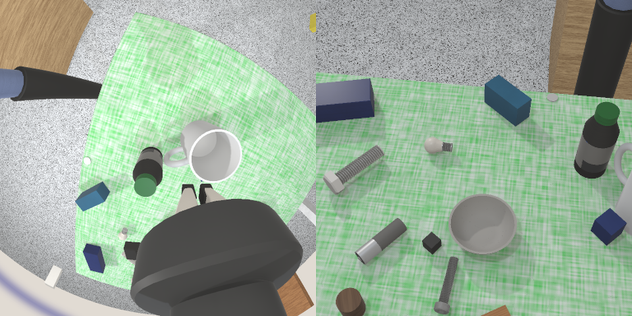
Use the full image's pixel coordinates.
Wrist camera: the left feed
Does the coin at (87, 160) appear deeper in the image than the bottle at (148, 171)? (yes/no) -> Yes.
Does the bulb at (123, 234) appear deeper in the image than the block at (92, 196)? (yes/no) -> Yes.
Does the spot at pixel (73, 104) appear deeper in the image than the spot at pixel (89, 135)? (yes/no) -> Yes.
